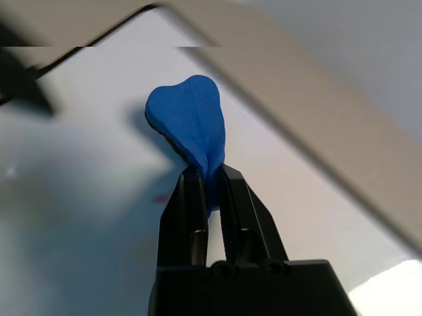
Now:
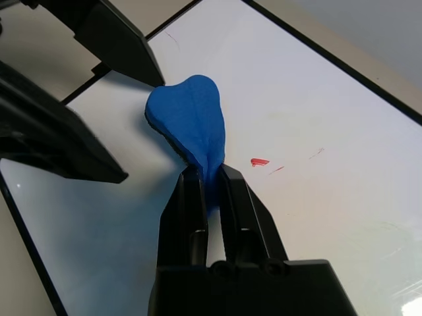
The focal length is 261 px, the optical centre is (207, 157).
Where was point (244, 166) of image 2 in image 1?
hidden
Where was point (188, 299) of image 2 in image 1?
on the gripper
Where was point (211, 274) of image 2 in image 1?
on the gripper
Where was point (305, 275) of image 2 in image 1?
on the gripper
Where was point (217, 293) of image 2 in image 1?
on the gripper
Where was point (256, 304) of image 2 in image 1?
on the gripper
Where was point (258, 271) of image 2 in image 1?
on the gripper
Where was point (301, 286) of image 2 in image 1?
on the gripper
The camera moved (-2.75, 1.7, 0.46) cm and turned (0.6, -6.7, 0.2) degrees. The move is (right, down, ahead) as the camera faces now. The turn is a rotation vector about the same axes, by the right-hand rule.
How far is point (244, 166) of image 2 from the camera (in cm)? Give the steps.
Match in image 1: hidden, so can't triangulate
Estimated depth ~ 18.3 cm
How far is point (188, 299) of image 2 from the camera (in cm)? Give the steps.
Match in image 1: it moves with the camera, so can't triangulate
Estimated depth ~ 6.2 cm
